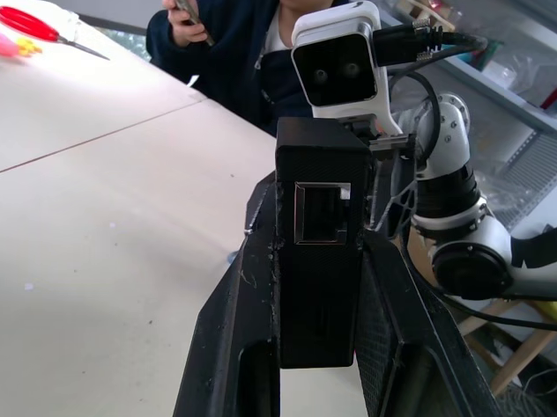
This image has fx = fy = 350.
- the person at 235,40 observed depth: 792 millimeters
- the box at 317,260 vs the surface at 548,253 nearer: The box at 317,260
- the surface at 548,253 to the person at 235,40 straight line: 734 millimeters
- nearest pick (the surface at 449,107, the surface at 300,257): The surface at 300,257
- camera-to-surface at 531,277 distance: 290 millimeters
